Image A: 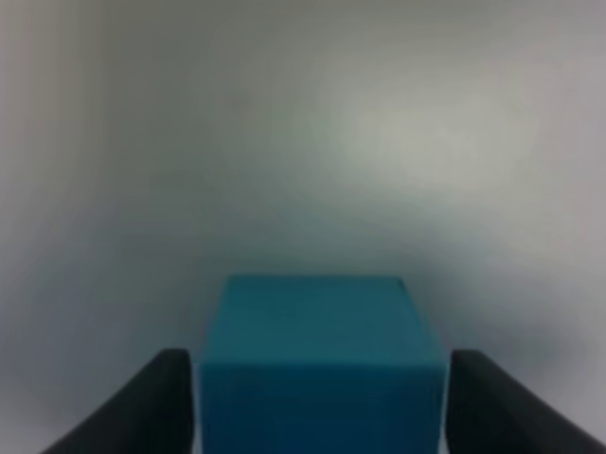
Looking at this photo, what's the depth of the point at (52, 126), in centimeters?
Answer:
13.7
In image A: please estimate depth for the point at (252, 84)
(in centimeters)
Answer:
13.2
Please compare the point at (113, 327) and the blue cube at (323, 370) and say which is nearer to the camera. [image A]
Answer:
blue cube at (323, 370)
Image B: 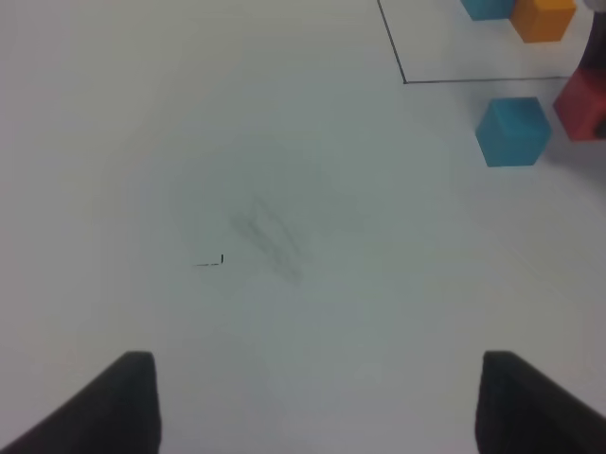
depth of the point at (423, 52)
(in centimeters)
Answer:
53.0
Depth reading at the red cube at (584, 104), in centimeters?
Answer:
40.2
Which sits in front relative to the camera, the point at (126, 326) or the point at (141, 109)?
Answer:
point at (126, 326)
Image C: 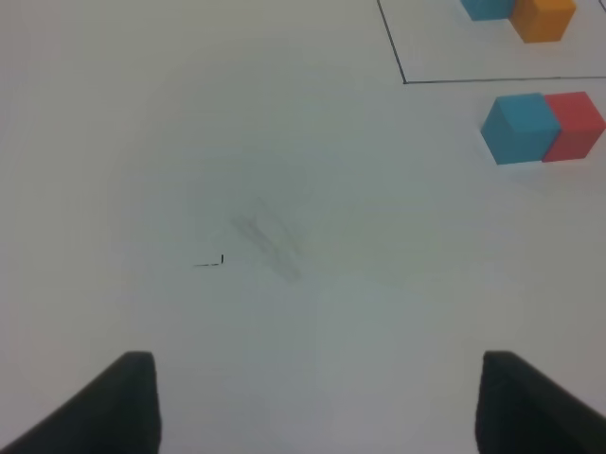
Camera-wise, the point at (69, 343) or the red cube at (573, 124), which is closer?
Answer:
point at (69, 343)
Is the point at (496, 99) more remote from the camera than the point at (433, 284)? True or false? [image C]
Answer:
True
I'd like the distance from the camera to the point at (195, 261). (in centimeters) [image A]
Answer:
14.7
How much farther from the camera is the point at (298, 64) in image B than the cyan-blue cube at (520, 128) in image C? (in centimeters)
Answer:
7.9
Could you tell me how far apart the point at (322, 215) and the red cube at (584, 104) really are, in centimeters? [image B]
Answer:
19.6
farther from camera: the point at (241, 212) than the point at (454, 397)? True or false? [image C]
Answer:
True
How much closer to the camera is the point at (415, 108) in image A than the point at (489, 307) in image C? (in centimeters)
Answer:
25.0
